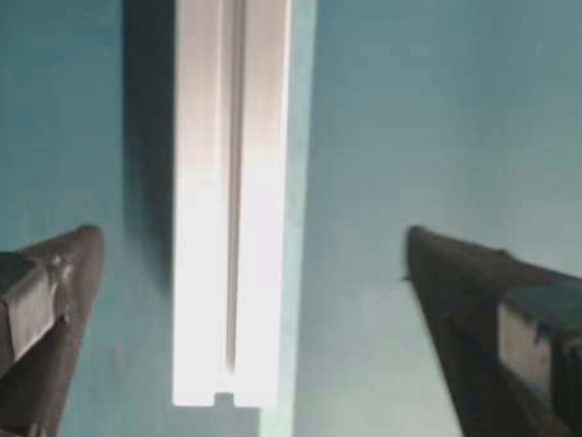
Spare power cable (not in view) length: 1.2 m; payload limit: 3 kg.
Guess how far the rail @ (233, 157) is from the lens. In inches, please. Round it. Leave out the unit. 8
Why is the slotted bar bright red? It isn't red, it's white/silver.
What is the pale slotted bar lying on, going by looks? A flat blue-green surface.
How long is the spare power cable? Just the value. 1.2 m
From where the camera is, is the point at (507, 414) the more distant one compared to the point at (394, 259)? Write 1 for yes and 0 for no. 0
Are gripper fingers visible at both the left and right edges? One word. Yes
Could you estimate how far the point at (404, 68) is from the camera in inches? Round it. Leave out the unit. 10
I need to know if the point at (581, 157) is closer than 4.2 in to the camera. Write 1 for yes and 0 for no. 0
